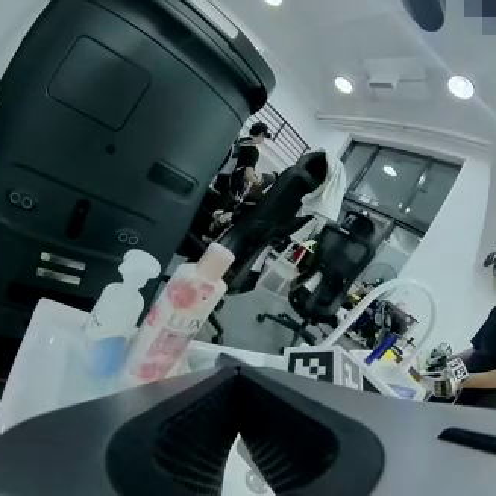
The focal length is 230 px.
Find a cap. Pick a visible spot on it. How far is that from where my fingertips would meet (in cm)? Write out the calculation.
Where the fingertips would meet: at (258, 358), depth ≈ 11.0 cm
Cap: at (217, 260), depth ≈ 23.5 cm
Forward = object depth − fingertip depth = 23.5 − 11.0 = 12.5 cm
Right of the fingertips ≈ -3.4 cm
Down from the fingertips ≈ -4.6 cm
Distance = √(forward² + right² + down²) = √(12.5² + (-3.4)² + (-4.6)²) = 13.7 cm
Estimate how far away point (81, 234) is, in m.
0.411
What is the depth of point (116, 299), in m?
0.216
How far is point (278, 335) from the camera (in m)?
1.836
